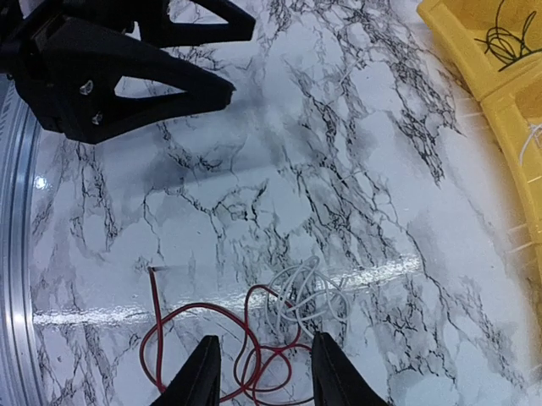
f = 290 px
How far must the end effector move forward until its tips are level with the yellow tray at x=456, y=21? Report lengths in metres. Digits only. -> 0.178
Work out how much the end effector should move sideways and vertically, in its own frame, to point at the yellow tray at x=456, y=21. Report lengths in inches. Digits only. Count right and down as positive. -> 6.8, -5.9
